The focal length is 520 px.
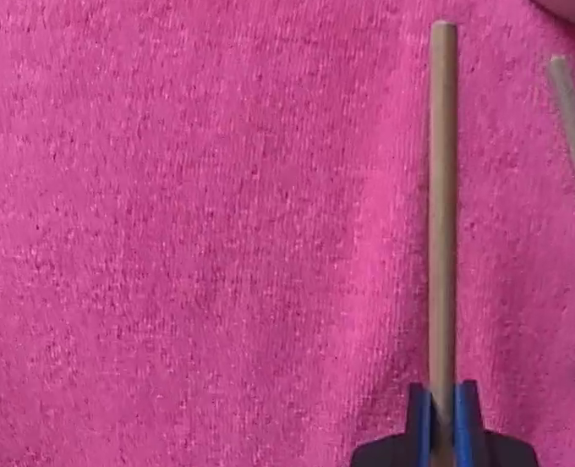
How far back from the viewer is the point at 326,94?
0.413 ft

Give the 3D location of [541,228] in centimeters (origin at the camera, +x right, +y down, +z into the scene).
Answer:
(6.7, -0.2, 12.7)

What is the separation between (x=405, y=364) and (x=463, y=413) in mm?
25

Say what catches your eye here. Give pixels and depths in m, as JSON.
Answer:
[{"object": "pink round cloth", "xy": [161, 126], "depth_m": 0.124}, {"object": "darker chopstick", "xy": [440, 226], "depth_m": 0.112}]

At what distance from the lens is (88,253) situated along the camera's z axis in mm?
123

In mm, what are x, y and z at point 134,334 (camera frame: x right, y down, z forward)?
(-39, 23, 123)

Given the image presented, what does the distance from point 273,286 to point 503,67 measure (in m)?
0.084

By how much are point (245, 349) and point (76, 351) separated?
4.4cm

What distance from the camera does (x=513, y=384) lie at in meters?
0.126

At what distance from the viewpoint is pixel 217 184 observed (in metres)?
0.124

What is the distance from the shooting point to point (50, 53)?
12.4 cm

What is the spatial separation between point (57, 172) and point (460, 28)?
0.365 feet

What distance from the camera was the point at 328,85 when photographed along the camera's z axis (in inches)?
4.97

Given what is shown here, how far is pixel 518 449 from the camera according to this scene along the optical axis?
0.085m

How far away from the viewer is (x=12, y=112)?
0.123m
